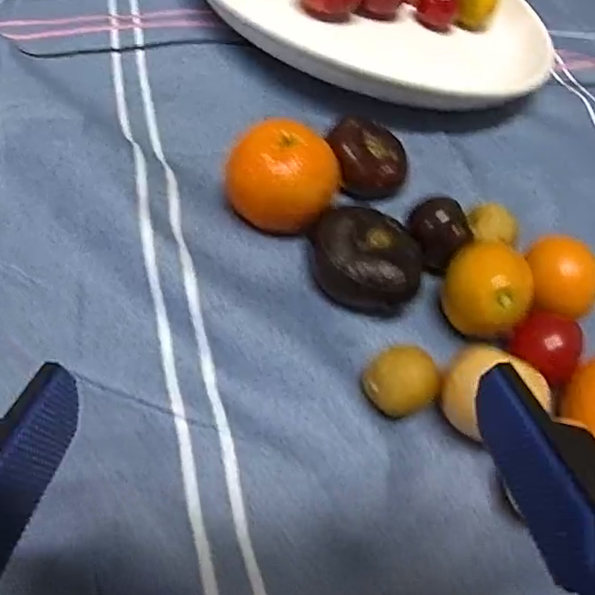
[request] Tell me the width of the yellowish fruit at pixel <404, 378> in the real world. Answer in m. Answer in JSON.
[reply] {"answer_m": 0.025}
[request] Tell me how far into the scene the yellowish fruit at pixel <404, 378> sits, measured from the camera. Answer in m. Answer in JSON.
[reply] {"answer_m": 0.176}
